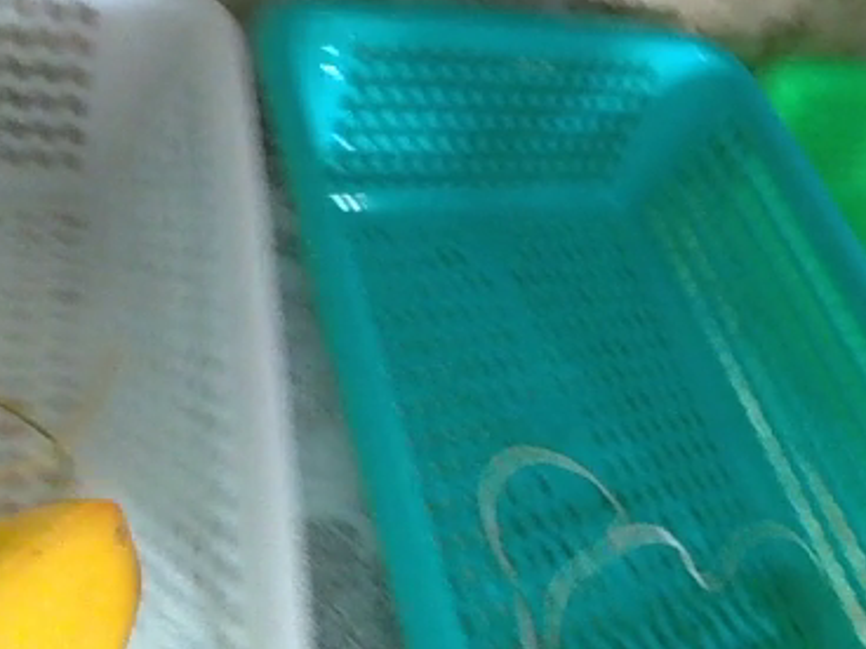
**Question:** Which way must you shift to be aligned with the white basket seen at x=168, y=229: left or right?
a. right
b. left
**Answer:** b

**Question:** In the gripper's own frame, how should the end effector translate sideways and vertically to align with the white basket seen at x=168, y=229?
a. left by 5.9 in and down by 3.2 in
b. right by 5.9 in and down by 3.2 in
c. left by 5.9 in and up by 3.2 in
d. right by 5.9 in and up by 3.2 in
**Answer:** a

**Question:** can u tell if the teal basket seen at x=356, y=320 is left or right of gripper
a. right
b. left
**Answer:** b

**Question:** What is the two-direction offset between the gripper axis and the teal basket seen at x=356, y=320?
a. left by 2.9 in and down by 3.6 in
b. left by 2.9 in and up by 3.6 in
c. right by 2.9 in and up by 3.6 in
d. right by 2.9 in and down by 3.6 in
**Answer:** a

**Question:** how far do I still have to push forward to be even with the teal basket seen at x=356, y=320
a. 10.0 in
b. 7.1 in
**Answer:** b

